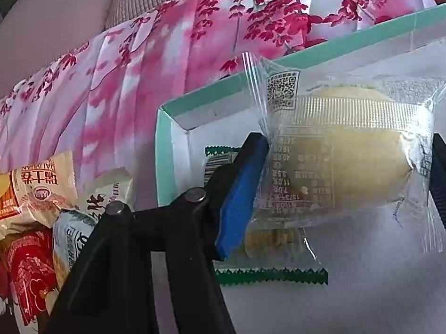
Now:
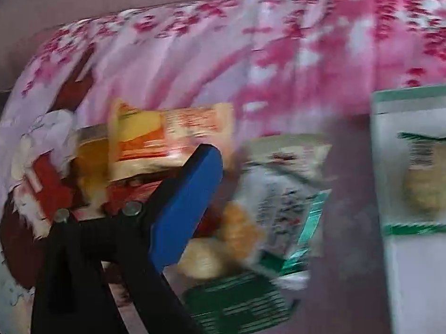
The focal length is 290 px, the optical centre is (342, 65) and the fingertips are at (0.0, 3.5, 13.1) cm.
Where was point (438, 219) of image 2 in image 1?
[261, 262]
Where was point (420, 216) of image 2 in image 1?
[236, 258]
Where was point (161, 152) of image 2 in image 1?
[14, 211]
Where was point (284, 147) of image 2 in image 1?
[98, 188]
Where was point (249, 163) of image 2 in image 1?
[60, 210]
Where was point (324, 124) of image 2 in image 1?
[136, 153]
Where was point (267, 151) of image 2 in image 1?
[88, 195]
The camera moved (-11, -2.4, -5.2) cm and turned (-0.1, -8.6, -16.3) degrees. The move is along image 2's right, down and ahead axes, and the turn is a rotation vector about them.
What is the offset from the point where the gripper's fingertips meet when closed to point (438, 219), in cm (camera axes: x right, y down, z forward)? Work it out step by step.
Same point in image 1: (261, 262)
Lens distortion: too large to triangulate
Estimated depth ≈ 16.4 cm
Right of the camera ≈ 6.4 cm
Down from the camera ≈ 10.2 cm
Offset = (right, down, depth) - fingertips = (6.4, 10.2, 16.4) - (0.0, 3.5, 13.1) = (6.4, 6.7, 3.3) cm
Between the fingers? no
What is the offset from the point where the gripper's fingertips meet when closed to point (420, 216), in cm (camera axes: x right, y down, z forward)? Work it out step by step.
Same point in image 1: (236, 258)
Lens distortion: too large to triangulate
Estimated depth ≈ 16.6 cm
Right of the camera ≈ 5.1 cm
Down from the camera ≈ 9.8 cm
Offset = (right, down, depth) - fingertips = (5.1, 9.8, 16.6) - (0.0, 3.5, 13.1) = (5.1, 6.3, 3.5) cm
Between the fingers? no
